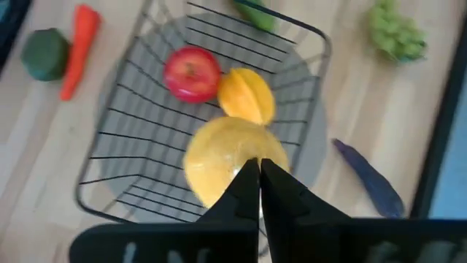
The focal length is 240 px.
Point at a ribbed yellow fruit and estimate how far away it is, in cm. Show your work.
Position in the image: (245, 97)
Endpoints: (219, 86), (274, 102)
Span in the image = sqrt((274 - 219)**2 + (102 - 86)**2) = 57 px
Real span ~ 8.5 cm
Depth = focal length * real span / span in the image = 240 * 8.5 / 57 = 35.8 cm
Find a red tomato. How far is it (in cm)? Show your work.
Position in the image: (192, 70)
Endpoints: (164, 68), (219, 80)
Span in the image = sqrt((219 - 164)**2 + (80 - 68)**2) = 56 px
Real span ~ 7.6 cm
Depth = focal length * real span / span in the image = 240 * 7.6 / 56 = 32.6 cm
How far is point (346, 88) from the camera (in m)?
0.417
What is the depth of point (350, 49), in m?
0.421
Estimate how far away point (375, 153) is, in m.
0.417
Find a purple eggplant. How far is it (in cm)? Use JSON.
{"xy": [387, 200], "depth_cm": 38.1}
